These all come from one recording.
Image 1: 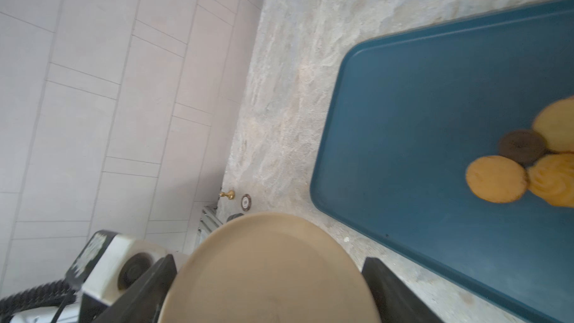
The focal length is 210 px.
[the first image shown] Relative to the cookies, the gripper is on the left.
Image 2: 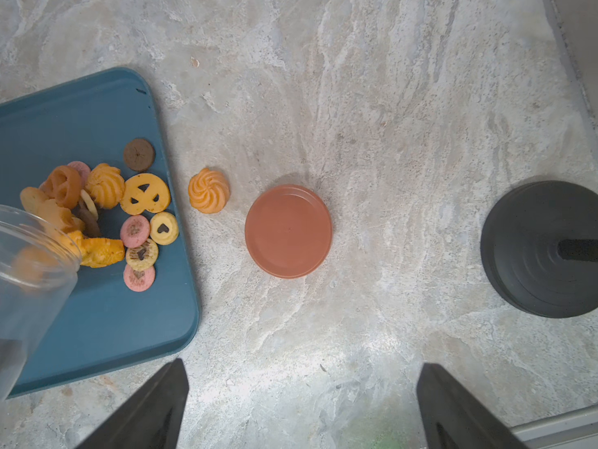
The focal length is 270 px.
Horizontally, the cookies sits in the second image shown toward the left.
